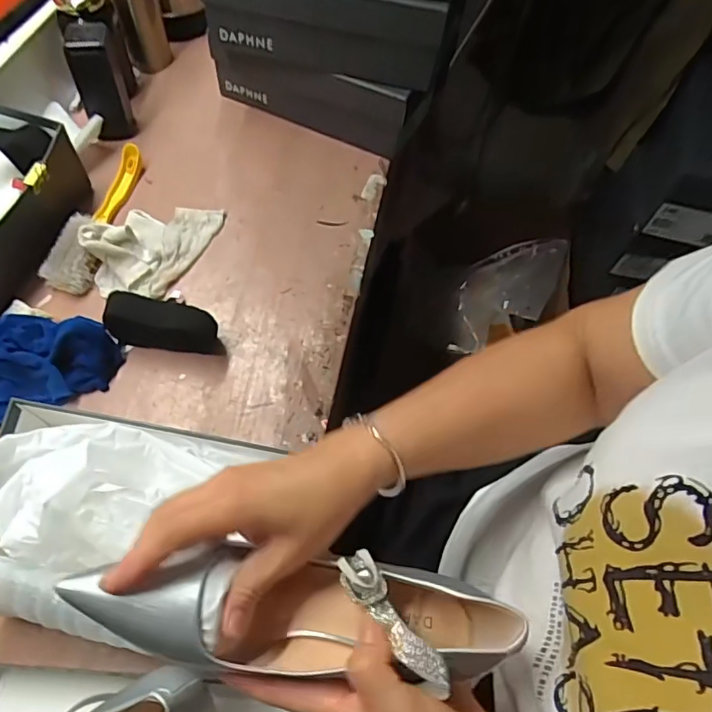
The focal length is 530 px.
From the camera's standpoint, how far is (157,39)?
82.2 centimetres

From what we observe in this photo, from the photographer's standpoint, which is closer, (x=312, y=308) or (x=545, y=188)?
(x=312, y=308)

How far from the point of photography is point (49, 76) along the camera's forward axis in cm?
73.6

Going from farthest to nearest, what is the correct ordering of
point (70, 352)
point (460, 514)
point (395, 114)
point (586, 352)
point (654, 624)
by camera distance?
point (395, 114) > point (70, 352) > point (460, 514) > point (586, 352) > point (654, 624)

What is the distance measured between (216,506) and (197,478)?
0.177 meters

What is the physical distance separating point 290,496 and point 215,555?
0.056 metres

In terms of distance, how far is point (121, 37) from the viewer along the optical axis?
779 millimetres

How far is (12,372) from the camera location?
547 mm

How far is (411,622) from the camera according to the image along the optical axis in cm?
30.6

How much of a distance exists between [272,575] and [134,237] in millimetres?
507

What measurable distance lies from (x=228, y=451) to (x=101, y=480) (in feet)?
0.367

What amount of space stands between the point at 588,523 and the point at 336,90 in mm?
616

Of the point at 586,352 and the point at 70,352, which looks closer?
the point at 586,352

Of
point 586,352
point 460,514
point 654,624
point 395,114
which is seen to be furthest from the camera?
point 395,114

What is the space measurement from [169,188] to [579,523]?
0.638 metres

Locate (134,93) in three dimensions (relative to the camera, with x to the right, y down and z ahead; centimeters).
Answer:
(-33.5, -38.9, 80.6)

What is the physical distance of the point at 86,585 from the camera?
259mm

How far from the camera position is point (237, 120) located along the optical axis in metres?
0.789

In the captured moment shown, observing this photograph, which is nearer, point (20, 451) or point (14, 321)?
point (20, 451)

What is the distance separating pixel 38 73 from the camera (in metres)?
0.726

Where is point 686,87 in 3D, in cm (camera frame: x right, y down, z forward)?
(42.1, -34.1, 79.2)

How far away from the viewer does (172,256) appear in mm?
658

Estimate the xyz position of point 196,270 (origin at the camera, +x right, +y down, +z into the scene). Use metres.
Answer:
(-0.206, -0.106, 0.666)
